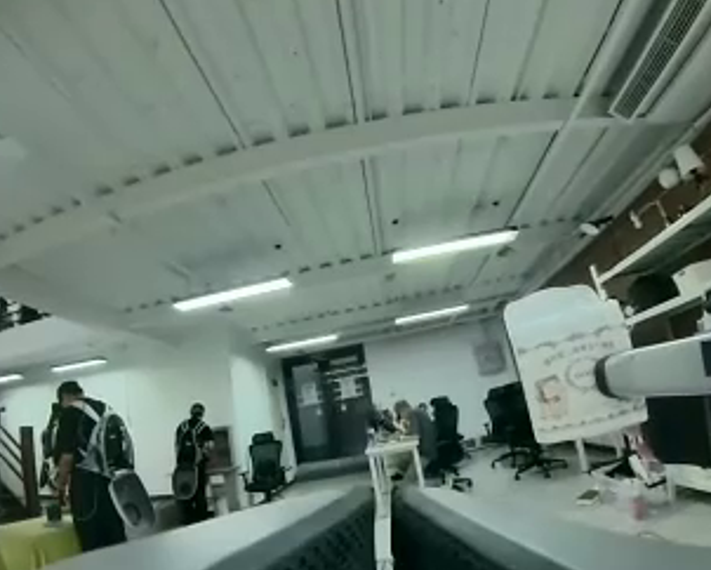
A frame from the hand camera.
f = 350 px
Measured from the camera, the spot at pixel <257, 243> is 11.7ft away.
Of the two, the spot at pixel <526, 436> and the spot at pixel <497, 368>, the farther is the spot at pixel <497, 368>.
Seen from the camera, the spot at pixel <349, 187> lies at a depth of 9.7ft.
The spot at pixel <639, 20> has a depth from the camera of 5.0ft.
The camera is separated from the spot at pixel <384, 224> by 12.0ft.
